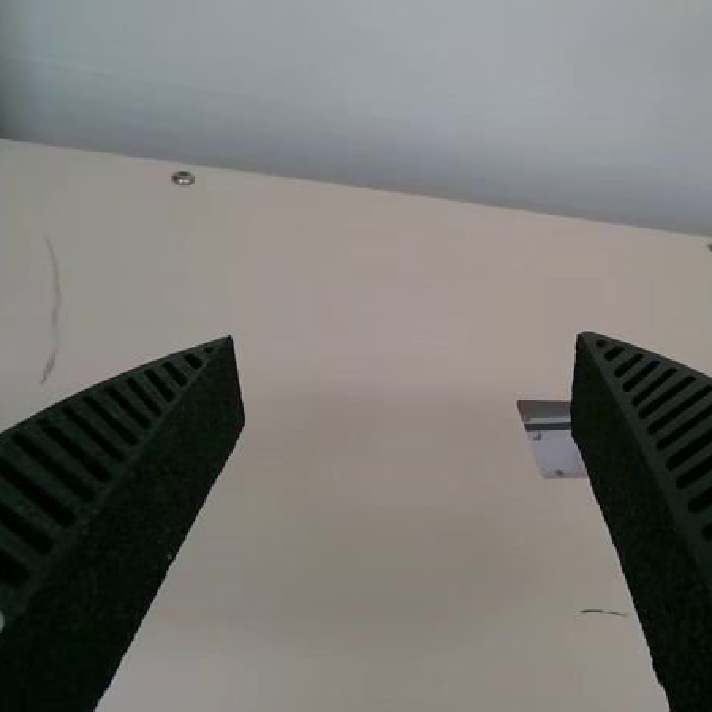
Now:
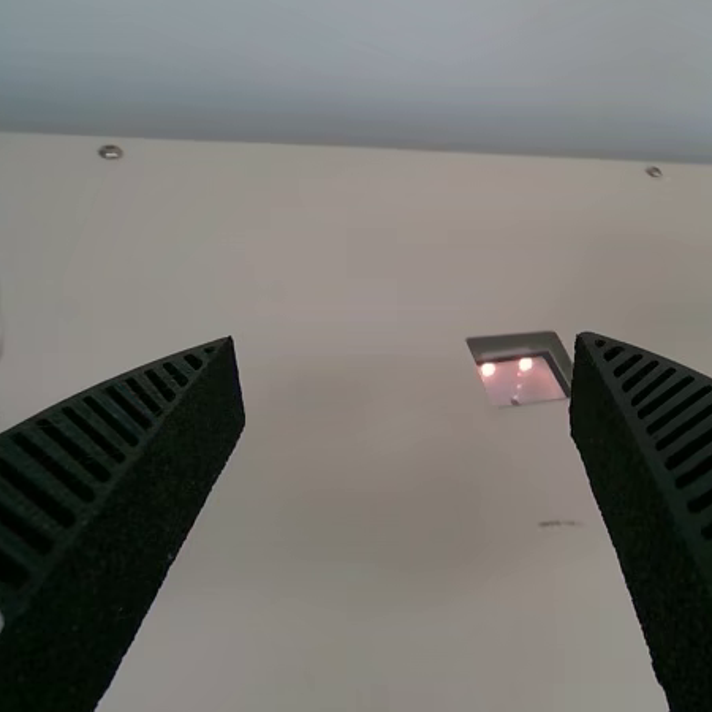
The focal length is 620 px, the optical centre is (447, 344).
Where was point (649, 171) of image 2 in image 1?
[711, 247]
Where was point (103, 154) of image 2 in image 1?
[176, 179]
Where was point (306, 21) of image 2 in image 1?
[385, 70]
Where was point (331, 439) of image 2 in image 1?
[369, 492]
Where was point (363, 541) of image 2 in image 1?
[392, 607]
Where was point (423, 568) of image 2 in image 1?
[452, 644]
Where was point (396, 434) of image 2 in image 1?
[436, 494]
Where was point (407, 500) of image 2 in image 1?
[442, 567]
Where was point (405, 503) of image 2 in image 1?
[440, 570]
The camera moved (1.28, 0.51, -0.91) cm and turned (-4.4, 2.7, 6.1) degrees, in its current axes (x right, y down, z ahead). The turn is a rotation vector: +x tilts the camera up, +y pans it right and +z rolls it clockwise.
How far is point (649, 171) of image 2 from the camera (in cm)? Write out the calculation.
Match in image 1: (711, 247)
Lens distortion: small
Corrected for the turn = (711, 247) rotated by (4.4, -2.7, -6.1) degrees = (667, 174)
Parallax in x = 667 - 649 = 18 px
Pixels from centre = 667 - 447 = 220 px
Depth = (focal length * move right - pixels from centre * move ahead) / parallax = (620 * 1.28 - 220 * (-0.91)) / 18 = (793.6 - (-200.2)) / 18 = 993.8 / 18 = 55.2 cm
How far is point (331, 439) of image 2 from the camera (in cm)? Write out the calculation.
Match in image 1: (369, 492)
Lens distortion: small
Corrected for the turn = (369, 492) rotated by (4.4, -2.7, -6.1) degrees = (354, 452)
Parallax in x = 354 - 331 = 23 px
Pixels from centre = 354 - 447 = -93 px
Depth = (focal length * move right - pixels from centre * move ahead) / parallax = (620 * 1.28 - (-93) * (-0.91)) / 23 = (793.6 - 84.63) / 23 = 708.97 / 23 = 30.8 cm
